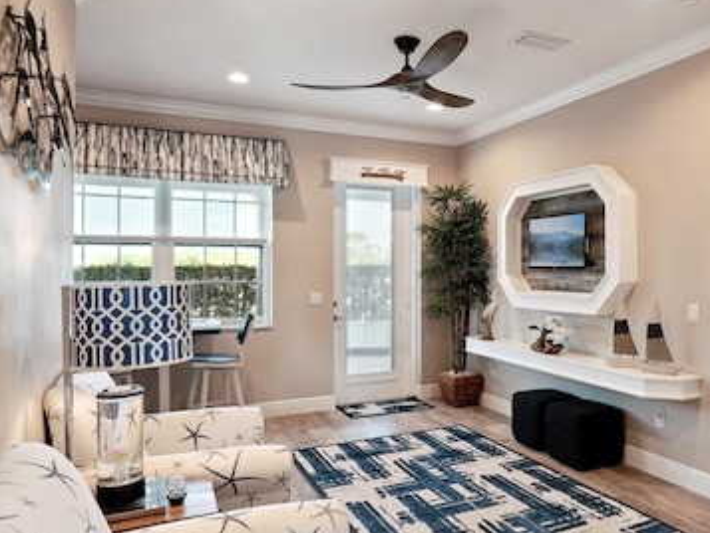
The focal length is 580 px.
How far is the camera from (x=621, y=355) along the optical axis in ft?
11.9

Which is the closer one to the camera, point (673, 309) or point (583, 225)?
point (673, 309)

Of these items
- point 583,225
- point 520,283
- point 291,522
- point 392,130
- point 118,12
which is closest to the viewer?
point 291,522

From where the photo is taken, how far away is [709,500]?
3.12m

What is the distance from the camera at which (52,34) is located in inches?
96.6

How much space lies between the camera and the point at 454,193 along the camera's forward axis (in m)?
5.58

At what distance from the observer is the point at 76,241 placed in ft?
16.3

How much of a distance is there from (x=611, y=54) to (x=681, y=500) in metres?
2.78

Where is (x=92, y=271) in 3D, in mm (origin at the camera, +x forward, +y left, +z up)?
(4986, 2026, -32)

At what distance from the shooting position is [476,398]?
5.52m

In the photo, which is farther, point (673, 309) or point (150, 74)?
point (150, 74)

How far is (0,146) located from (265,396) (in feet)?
13.2

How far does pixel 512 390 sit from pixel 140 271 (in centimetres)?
333

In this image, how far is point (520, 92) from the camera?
14.7 ft

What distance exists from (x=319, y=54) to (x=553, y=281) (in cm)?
242

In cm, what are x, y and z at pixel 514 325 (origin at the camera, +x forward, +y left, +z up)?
(507, -144, -52)

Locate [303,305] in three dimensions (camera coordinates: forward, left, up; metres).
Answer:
(5.50, 0.44, -0.35)

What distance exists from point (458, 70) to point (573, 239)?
1496 mm

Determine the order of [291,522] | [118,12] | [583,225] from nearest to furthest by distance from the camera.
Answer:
1. [291,522]
2. [118,12]
3. [583,225]

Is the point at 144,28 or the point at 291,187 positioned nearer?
the point at 144,28

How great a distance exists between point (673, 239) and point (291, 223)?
3267 millimetres

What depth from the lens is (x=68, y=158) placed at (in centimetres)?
302

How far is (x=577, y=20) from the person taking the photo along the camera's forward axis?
123 inches
